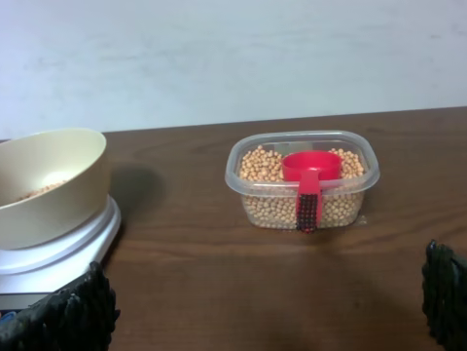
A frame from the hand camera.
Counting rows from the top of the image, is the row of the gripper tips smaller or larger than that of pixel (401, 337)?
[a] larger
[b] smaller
[b]
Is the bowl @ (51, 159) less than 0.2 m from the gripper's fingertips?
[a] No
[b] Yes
[a]
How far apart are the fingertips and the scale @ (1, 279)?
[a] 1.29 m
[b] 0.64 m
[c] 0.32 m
[c]
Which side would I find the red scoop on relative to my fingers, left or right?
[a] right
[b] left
[a]
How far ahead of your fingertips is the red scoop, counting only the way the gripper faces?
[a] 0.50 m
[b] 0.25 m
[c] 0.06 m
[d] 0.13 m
[b]
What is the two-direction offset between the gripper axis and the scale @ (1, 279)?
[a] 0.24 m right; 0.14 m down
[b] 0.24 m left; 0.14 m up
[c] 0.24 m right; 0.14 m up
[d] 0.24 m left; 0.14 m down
[d]
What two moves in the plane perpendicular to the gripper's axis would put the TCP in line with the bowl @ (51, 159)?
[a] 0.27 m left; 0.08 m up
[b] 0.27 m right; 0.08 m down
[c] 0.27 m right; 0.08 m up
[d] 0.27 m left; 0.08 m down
[d]
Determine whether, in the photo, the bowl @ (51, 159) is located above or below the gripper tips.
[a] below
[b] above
[b]
